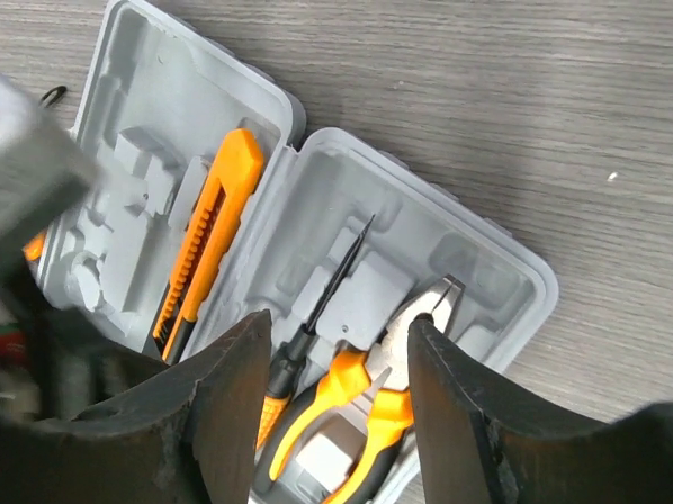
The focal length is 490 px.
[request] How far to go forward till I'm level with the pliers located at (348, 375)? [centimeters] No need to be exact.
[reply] about 2cm
